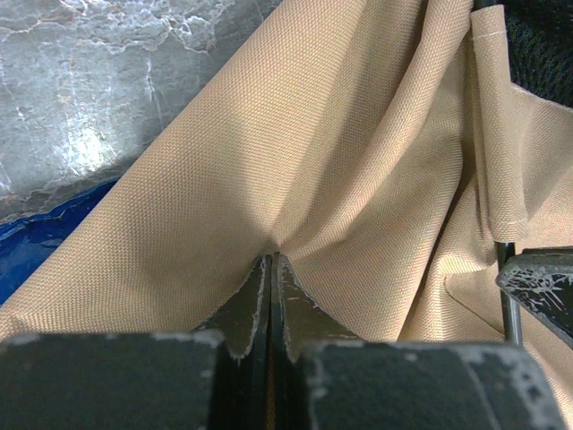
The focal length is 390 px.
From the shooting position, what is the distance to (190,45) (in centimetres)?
12.0

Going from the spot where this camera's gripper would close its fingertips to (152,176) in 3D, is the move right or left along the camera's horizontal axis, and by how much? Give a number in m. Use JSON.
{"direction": "left", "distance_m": 0.030}

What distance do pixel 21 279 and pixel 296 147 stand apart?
9.3 centimetres

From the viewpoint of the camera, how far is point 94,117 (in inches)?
4.72

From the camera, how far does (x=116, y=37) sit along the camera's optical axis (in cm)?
11.4

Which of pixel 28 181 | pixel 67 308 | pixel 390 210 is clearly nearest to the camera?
pixel 67 308

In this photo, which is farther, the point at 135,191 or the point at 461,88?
the point at 461,88

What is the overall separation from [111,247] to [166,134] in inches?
1.32

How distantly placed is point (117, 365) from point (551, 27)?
160 mm

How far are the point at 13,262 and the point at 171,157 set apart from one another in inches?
2.38

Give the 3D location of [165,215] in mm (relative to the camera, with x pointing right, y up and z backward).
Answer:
(-34, 0, -106)

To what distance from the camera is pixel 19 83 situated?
4.40 inches

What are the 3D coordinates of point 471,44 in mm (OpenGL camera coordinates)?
(61, 57, -129)

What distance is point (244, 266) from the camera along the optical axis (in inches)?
5.26

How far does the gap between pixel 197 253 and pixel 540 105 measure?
13.6 cm

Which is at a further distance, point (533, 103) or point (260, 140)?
point (533, 103)

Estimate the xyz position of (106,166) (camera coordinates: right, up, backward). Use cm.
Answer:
(-6.0, 1.6, -12.5)

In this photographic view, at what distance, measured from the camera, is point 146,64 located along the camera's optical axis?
11.9 cm

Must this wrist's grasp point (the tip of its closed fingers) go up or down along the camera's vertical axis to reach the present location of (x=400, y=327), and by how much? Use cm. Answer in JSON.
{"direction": "down", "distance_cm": 2.0}

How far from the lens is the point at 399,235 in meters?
0.139

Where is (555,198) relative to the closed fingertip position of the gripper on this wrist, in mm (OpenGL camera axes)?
(116, 26, -12)

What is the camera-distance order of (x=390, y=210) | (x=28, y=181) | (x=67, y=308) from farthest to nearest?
1. (x=390, y=210)
2. (x=28, y=181)
3. (x=67, y=308)

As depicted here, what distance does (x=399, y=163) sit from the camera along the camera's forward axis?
14.0 centimetres

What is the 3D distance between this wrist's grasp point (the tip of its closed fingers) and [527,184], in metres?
0.105

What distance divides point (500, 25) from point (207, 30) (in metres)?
0.093

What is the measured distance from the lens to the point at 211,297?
0.129 metres

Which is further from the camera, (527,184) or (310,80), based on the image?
(527,184)
